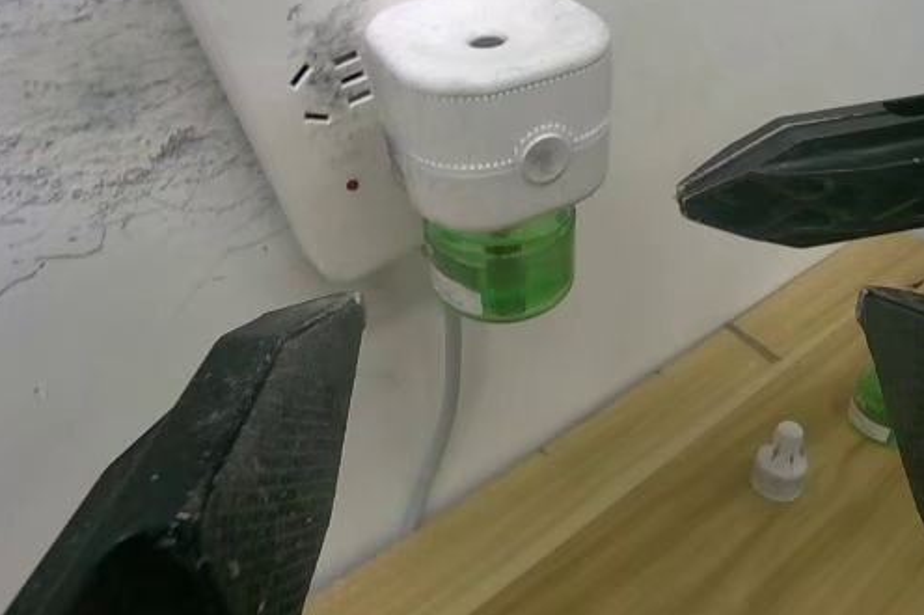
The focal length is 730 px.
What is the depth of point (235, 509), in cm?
6.3
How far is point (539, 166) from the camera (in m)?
0.17
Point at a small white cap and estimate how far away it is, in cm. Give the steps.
Position in the image: (781, 459)
Edges: (757, 454), (809, 468)
Apparent size = √((809 - 757)² + (468 - 454)²) = 54 px
Actual size ≈ 2.6 cm
Distance = focal length · actual size / apparent size = 730 · 2.6 / 54 = 35.1 cm
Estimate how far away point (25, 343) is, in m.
0.20
